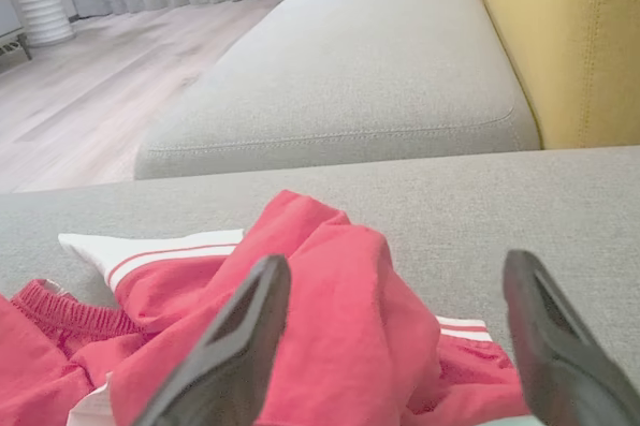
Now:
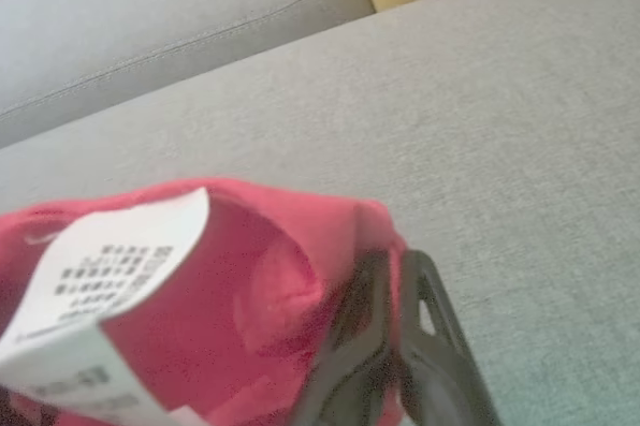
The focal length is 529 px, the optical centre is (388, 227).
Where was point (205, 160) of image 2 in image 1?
[455, 219]
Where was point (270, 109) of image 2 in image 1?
[498, 198]
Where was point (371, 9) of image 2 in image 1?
[541, 140]
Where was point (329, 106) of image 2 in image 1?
[546, 207]
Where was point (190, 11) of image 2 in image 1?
[406, 108]
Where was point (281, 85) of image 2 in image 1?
[504, 183]
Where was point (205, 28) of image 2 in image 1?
[415, 123]
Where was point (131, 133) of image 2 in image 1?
[388, 187]
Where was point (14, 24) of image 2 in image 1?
[262, 80]
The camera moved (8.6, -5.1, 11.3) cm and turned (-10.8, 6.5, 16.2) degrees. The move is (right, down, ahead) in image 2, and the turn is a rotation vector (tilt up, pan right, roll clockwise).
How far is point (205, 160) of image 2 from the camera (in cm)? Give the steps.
In image 1: (455, 219)
Lens distortion: small
Corrected for the turn = (455, 219) rotated by (10.8, -6.5, -16.2) degrees = (377, 109)
Parallax in x = 377 - 205 = 172 px
Pixels from centre = 377 - 388 = -11 px
Depth = (focal length × move right - pixels from centre × move ahead) / parallax = (529 × 8.6 - (-11) × 11.3) / 172 = (4549.4 - (-124.3)) / 172 = 4673.7 / 172 = 27.2 cm
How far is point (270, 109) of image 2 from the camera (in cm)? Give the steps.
In image 1: (498, 198)
Lens distortion: small
Corrected for the turn = (498, 198) rotated by (10.8, -6.5, -16.2) degrees = (413, 76)
Parallax in x = 413 - 270 = 143 px
Pixels from centre = 413 - 388 = 25 px
Depth = (focal length × move right - pixels from centre × move ahead) / parallax = (529 × 8.6 - 25 × 11.3) / 143 = (4549.4 - 282.5) / 143 = 4266.9 / 143 = 29.8 cm
